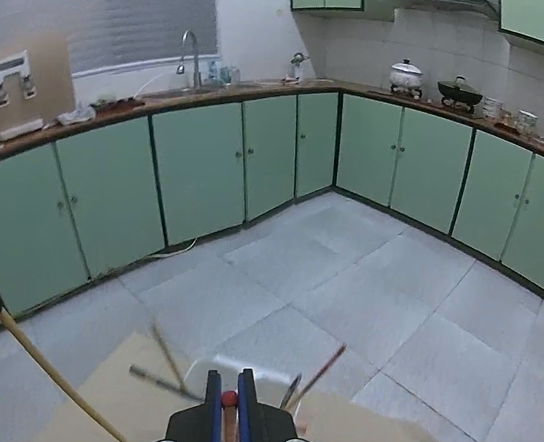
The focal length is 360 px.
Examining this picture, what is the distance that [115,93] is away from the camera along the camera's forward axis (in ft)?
5.949

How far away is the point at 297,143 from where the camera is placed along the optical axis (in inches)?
86.16

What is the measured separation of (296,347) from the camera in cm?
129.3

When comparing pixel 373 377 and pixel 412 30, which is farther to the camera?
pixel 412 30

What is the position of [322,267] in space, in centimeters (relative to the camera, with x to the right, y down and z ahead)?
(25.5, 22.8, 177.6)

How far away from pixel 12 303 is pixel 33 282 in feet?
0.467

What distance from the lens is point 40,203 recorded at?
4.049ft

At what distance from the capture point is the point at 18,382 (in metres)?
1.002

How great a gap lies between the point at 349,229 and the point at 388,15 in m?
1.663

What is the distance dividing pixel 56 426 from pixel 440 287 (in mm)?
1745

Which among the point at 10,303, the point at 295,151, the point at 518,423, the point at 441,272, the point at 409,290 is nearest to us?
the point at 518,423

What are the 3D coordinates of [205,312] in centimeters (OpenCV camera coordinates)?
(-27.9, 38.2, 144.4)

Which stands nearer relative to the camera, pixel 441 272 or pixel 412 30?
pixel 441 272

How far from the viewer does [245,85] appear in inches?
83.20

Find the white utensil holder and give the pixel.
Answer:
(228, 365)

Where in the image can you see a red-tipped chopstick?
[228, 400]

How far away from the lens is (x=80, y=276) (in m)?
1.471

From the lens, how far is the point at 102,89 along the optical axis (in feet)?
5.741

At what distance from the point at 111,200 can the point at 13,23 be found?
44.40 inches
